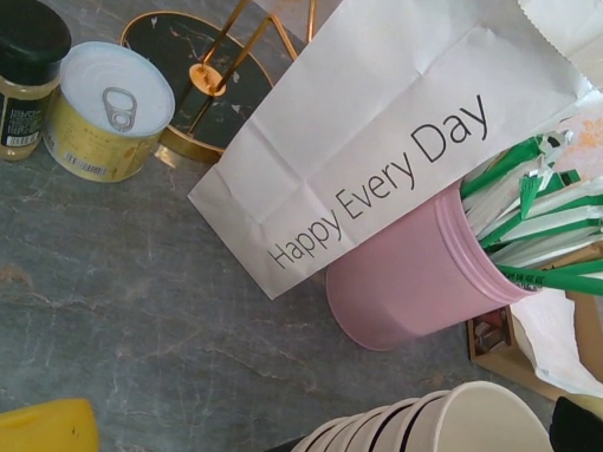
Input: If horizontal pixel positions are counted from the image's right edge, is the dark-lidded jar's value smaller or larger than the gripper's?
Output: larger
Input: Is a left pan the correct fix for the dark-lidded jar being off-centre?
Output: yes
